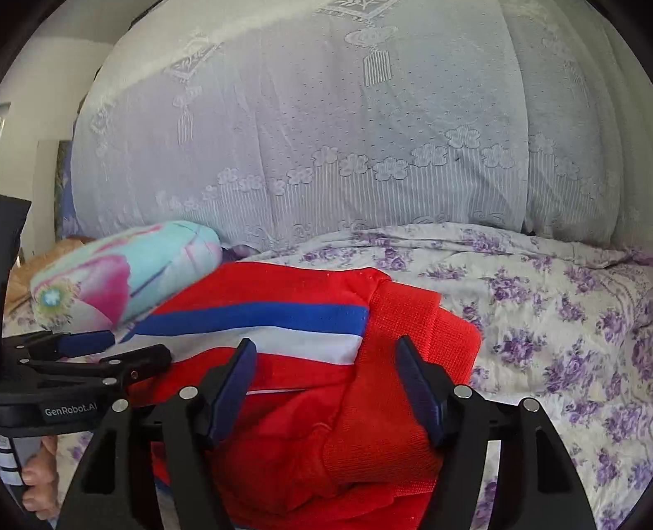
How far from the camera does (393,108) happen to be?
0.33 m

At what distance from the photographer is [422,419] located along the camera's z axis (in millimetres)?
68

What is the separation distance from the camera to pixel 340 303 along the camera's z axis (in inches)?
5.21

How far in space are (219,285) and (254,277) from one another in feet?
0.10

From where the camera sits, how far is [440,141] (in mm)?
313

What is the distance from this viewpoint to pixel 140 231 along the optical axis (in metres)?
0.47

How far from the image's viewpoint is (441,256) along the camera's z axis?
317mm

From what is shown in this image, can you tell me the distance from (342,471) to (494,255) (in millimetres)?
336

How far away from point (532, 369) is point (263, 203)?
20.17 inches

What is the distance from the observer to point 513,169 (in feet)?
0.92

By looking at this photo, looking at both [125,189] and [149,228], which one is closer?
[149,228]

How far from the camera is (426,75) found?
296mm

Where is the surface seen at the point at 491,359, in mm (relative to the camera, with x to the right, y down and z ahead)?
(184, 103, 226)

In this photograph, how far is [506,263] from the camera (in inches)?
11.03

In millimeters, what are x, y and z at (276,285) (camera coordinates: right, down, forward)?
(-32, 13, 161)

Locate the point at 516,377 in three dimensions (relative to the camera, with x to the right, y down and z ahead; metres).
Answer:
(0.208, 0.119, 0.200)

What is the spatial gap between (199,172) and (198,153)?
46 mm

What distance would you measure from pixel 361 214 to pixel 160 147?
54.4cm

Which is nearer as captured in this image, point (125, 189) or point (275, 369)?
point (275, 369)

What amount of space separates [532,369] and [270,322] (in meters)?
0.28

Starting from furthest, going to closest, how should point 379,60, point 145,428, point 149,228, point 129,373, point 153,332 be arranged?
point 149,228 > point 379,60 > point 153,332 > point 129,373 > point 145,428

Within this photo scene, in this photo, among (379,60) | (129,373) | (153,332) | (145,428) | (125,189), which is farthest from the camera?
(125,189)
